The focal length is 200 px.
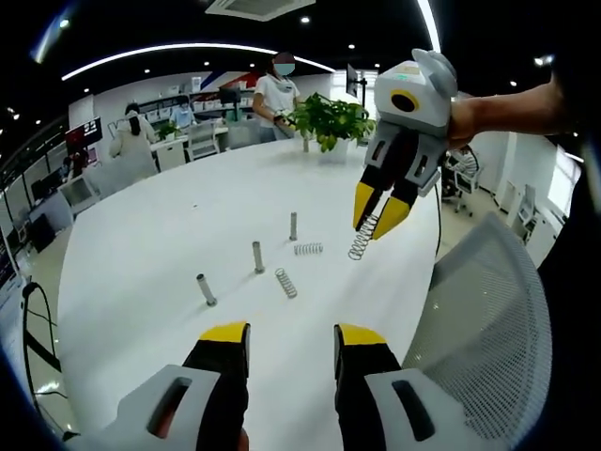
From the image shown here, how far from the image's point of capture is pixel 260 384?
173mm

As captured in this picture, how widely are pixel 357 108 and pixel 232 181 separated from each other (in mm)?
597

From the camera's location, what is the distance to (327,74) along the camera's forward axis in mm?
4765

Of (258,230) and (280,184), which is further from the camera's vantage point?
(280,184)

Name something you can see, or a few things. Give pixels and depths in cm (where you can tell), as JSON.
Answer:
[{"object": "potted plant", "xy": [329, 116], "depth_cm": 72.9}, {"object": "held spring", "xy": [362, 238], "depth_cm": 20.2}, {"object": "mesh chair", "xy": [488, 311]}, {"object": "pins", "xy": [256, 252], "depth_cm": 29.5}]

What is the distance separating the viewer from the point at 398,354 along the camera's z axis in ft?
0.642

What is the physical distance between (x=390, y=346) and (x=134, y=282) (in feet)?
1.434

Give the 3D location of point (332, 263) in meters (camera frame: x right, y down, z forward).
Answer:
(0.065, 0.051, 0.341)

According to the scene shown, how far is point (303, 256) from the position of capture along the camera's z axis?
0.355 metres

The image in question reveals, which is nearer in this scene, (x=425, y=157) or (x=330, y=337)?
(x=425, y=157)

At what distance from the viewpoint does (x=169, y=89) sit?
3.480 metres

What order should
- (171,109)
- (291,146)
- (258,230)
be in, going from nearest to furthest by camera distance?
(258,230) → (291,146) → (171,109)

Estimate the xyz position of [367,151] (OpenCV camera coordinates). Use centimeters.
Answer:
(7.8, -9.0, 19.2)

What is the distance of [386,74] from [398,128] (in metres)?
0.066

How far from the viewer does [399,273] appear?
315mm

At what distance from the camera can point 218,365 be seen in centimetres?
6.4

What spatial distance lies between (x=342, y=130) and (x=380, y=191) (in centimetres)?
70.5

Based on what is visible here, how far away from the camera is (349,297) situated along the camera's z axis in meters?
0.279
